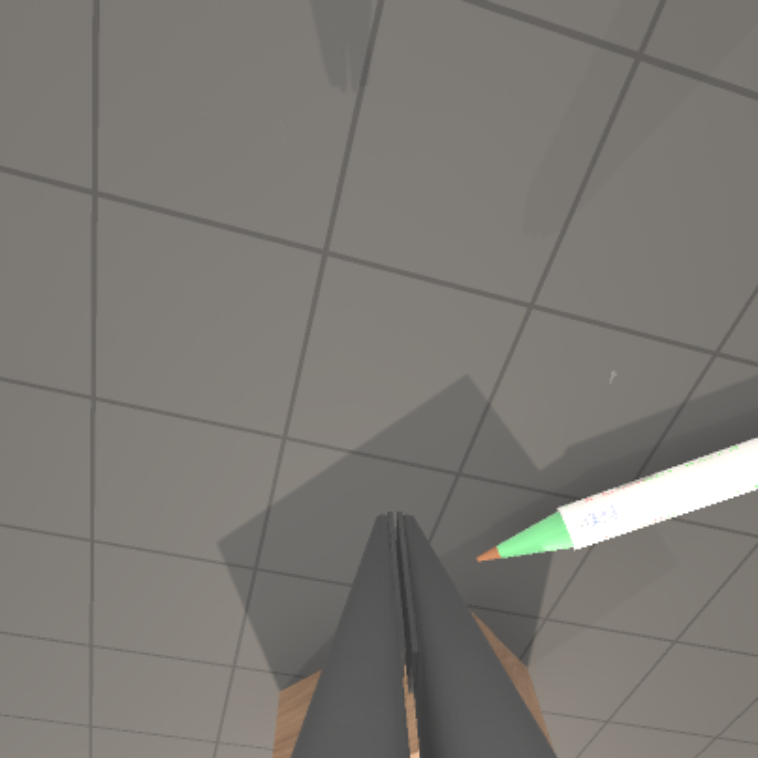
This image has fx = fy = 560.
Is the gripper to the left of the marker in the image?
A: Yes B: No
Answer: A: Yes
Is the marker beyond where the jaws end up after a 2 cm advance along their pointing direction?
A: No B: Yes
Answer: B: Yes
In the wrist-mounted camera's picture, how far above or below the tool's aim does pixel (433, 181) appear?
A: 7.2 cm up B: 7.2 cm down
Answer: A: 7.2 cm up
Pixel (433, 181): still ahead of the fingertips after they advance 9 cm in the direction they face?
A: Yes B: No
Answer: B: No
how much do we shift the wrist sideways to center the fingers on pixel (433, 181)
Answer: 1.0 cm to the right
